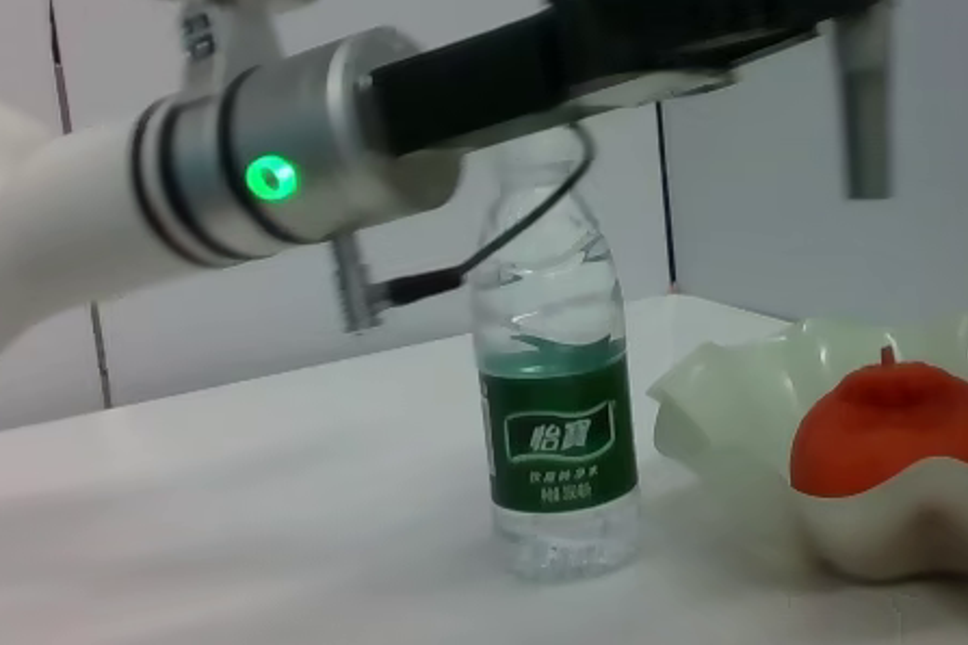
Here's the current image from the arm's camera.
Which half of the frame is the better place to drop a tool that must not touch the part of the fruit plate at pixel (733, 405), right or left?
left
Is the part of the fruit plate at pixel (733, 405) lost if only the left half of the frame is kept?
yes
